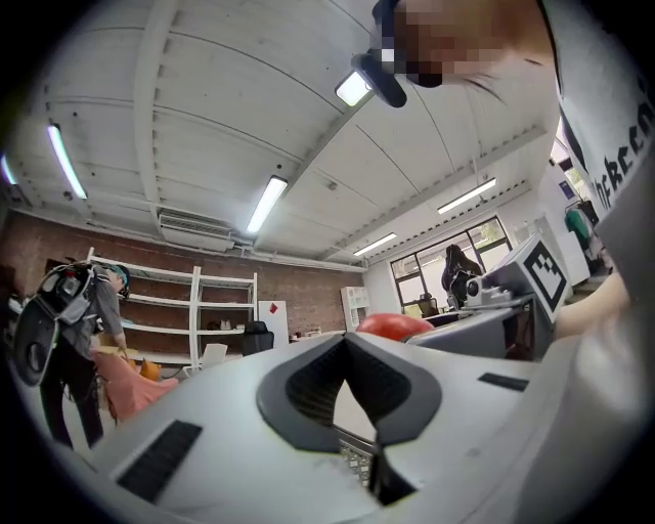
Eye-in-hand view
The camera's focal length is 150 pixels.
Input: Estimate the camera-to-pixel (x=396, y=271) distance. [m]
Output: 4.85 meters
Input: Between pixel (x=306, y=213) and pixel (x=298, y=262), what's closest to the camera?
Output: pixel (x=306, y=213)
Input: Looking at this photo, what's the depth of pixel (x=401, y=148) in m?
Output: 1.62 meters
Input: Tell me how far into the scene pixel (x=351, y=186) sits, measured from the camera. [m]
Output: 2.19 meters
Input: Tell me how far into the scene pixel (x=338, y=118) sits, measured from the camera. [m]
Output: 1.23 meters
